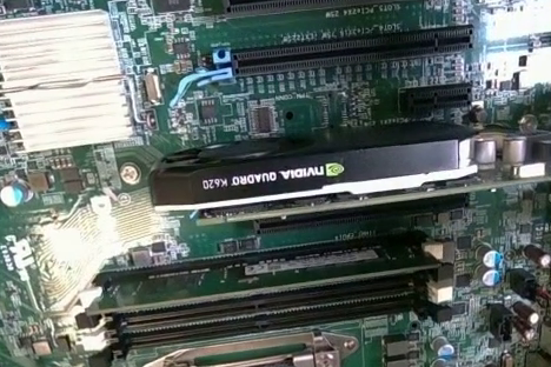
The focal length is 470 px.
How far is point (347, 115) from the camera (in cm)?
18.3
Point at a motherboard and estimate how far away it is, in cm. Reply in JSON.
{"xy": [71, 252], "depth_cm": 19.3}
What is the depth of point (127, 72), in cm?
17.0
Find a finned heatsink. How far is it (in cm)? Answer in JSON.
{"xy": [53, 66], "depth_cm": 16.0}
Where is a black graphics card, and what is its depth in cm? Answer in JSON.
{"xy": [406, 155], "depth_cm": 12.0}
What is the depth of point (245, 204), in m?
0.123
